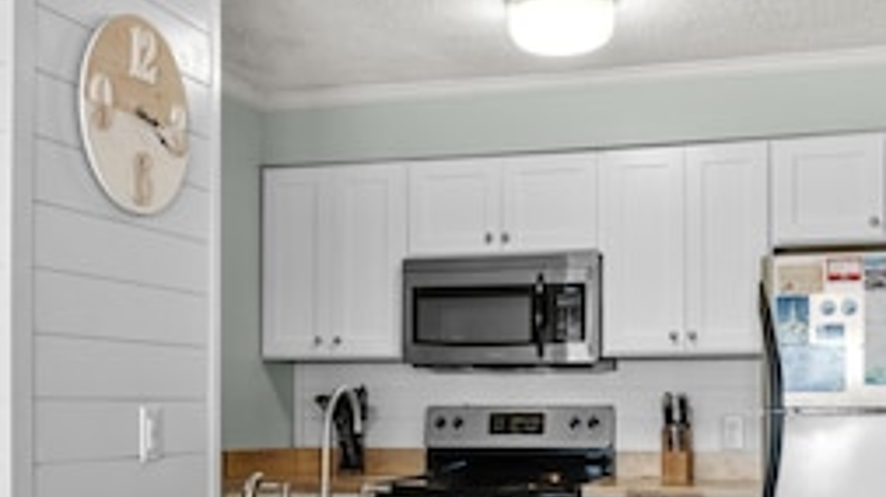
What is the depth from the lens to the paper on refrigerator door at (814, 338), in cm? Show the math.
Edge pixels: (805, 294), (817, 395)
Real span parallel to the image plane ≈ 32.2 cm
Span in the image = √((817 − 805)² + (395 − 294)²) = 102 px
Focal length ≈ 1290 px
Depth = focal length × real span / span in the image = 1290 × 32.2 / 102 = 407.2 cm
